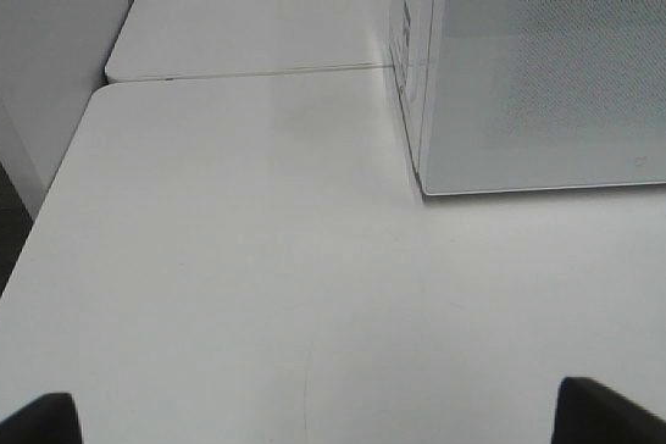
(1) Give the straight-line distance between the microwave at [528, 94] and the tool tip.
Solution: 42.2 cm from the fingertips.
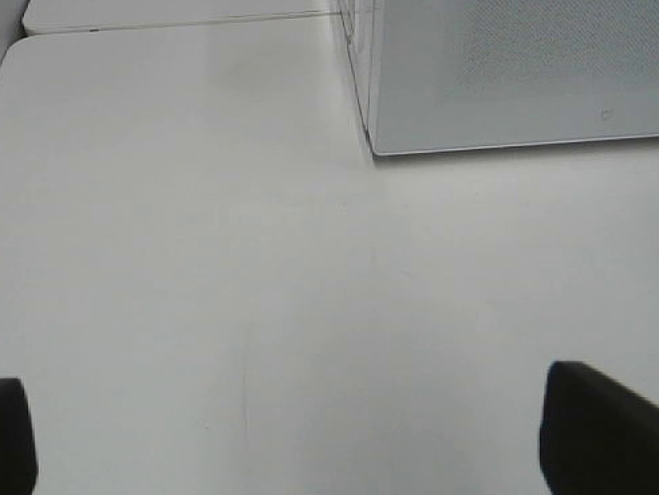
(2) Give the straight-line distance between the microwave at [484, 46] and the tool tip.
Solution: 42.1 cm from the fingertips.
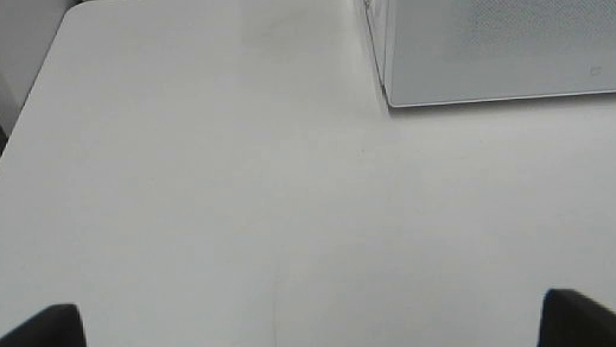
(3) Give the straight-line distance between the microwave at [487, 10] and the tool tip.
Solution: 38.6 cm from the fingertips.
